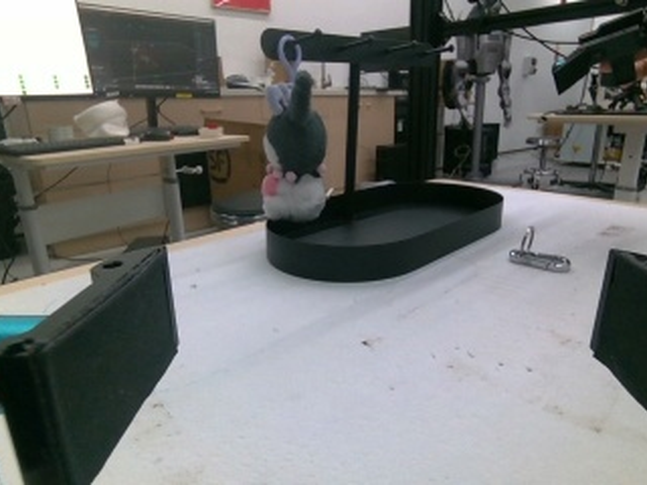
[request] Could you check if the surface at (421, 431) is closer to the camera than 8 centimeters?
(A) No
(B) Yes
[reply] A
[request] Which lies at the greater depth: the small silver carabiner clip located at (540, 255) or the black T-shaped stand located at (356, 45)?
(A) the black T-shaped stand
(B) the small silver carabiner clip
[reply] A
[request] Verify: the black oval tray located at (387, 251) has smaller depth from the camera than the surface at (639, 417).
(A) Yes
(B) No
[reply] B
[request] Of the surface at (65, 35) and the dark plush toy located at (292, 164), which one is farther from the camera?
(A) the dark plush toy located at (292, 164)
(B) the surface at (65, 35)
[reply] B
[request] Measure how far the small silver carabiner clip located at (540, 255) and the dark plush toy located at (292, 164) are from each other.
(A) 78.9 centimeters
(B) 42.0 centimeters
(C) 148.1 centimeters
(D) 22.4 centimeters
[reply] D
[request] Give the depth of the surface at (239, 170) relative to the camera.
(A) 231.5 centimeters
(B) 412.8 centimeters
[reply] A
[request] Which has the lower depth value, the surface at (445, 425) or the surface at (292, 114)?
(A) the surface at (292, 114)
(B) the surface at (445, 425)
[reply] B
